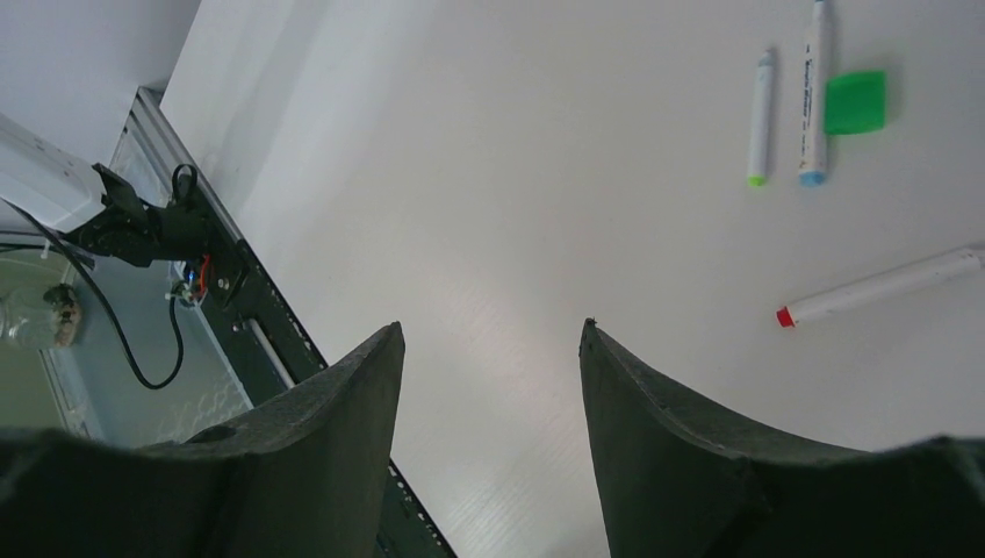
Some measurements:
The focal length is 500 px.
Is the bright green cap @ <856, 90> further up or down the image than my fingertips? Up
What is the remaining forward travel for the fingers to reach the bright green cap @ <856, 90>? Approximately 16.8 centimeters
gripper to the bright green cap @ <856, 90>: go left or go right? Right
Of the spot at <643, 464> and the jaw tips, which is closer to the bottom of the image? The spot at <643, 464>
